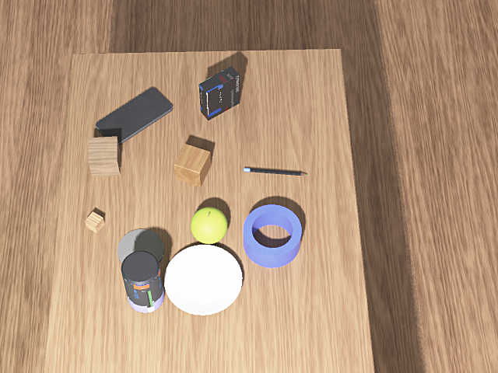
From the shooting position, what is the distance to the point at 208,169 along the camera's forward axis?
185.5 cm

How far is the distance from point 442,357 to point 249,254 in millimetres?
802

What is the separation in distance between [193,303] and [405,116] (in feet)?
3.997

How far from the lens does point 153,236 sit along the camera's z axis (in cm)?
177.4

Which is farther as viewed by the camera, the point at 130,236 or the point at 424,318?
the point at 424,318

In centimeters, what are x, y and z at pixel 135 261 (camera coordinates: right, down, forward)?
(-19.4, 12.9, 161.4)

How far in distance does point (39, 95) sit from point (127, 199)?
1.032 m

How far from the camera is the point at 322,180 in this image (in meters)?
1.847

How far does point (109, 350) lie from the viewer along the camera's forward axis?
1.658 metres

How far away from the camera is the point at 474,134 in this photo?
2673 mm

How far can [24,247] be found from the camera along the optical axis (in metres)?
2.474

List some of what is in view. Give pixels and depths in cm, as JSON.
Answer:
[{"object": "phone", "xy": [135, 116], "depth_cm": 191.7}, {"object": "pencil", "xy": [274, 172], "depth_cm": 184.8}]

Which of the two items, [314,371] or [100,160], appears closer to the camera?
[314,371]

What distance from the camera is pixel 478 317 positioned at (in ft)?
7.790

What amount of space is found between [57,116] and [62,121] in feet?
0.085

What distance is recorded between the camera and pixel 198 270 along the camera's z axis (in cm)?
173.7

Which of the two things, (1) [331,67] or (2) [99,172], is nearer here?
(2) [99,172]

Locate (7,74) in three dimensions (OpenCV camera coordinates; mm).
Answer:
(-714, -332, 2779)
